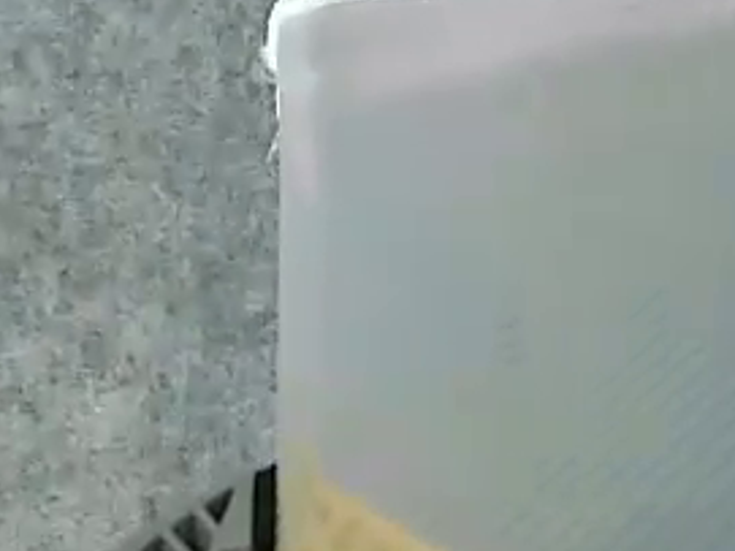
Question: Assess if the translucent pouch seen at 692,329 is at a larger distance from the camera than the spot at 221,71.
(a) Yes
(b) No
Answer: (b)

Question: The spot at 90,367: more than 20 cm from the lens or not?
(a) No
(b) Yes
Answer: (b)

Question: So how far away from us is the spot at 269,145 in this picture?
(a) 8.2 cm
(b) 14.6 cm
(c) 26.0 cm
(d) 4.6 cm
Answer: (c)

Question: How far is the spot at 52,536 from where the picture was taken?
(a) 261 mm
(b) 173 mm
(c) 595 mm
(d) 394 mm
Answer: (a)

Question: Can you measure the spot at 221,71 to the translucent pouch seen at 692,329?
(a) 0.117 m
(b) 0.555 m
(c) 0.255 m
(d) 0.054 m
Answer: (a)

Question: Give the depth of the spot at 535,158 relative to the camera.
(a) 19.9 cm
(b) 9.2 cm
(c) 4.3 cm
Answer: (a)

